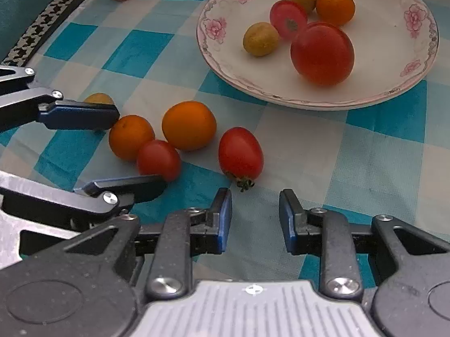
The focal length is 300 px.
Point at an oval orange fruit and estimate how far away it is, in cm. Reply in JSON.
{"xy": [187, 123], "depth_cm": 17.9}
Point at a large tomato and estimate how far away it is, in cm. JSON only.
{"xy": [239, 149], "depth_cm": 16.8}
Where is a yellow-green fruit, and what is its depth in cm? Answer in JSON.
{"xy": [262, 36], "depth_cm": 21.0}
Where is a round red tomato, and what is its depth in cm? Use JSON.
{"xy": [323, 54], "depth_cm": 17.9}
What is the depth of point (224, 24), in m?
0.236
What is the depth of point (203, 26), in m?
0.218
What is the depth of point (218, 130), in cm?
20.4
